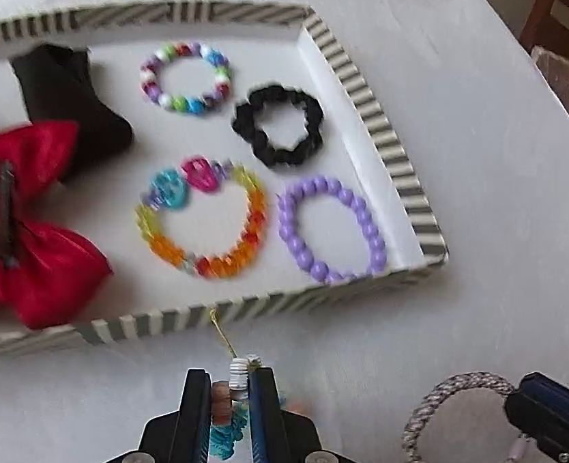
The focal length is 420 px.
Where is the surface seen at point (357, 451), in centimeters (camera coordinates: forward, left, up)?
(18.5, -3.9, -10.6)

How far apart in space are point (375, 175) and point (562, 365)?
0.201m

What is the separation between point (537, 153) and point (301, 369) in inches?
13.65

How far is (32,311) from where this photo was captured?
5.67 inches

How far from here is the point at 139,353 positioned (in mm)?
179

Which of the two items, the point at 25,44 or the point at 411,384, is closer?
the point at 411,384

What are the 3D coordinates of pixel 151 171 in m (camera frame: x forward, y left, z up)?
(0.228, 0.074, 0.035)

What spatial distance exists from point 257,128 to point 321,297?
0.115 meters

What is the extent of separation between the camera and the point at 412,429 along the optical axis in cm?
16.6

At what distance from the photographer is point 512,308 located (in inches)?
10.28

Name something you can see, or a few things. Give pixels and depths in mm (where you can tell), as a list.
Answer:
- small mixed-colour bead bracelet (187,77)
- lilac bead bracelet (331,227)
- black fabric bow (68,108): 200 mm
- black scrunchie (280,125): 272 mm
- shallow grey-and-white striped cardboard tray (368,101): 263 mm
- red satin bow (20,237): 159 mm

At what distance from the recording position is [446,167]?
30.7cm

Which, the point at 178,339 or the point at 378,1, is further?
the point at 378,1

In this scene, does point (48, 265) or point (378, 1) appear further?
point (378, 1)

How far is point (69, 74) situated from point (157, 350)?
6.71 inches

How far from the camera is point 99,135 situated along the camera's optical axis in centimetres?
20.2

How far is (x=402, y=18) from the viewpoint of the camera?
1.344 ft

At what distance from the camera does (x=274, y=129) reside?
0.270 metres
